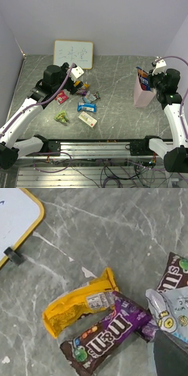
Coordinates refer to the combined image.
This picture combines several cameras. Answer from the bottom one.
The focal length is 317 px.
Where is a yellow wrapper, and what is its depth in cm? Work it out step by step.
Pixel: (77, 306)
Endpoints: (45, 327), (115, 284)
Size in the image = sqrt((115 - 45)^2 + (327 - 284)^2) = 82 px
Real size ≈ 11.0 cm
Depth = focal length * real size / size in the image = 317 * 11.0 / 82 = 42.5 cm
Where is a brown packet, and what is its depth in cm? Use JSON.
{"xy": [105, 333], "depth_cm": 39.2}
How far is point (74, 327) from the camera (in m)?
0.448
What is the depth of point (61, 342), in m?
0.449
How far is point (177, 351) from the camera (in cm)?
11.3
